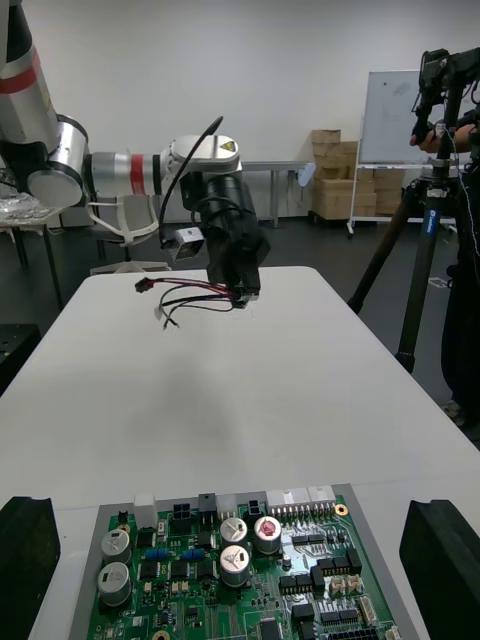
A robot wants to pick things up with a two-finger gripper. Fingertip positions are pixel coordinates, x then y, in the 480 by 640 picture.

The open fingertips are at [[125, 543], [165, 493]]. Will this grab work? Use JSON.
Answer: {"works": true}

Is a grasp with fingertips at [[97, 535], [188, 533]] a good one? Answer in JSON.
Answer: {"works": false, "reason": "slips"}

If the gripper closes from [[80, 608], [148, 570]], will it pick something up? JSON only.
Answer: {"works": true}

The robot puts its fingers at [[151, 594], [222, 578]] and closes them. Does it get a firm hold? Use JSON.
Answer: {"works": false, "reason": "misses"}

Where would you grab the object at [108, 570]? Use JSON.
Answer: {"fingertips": [[81, 595], [153, 584]]}

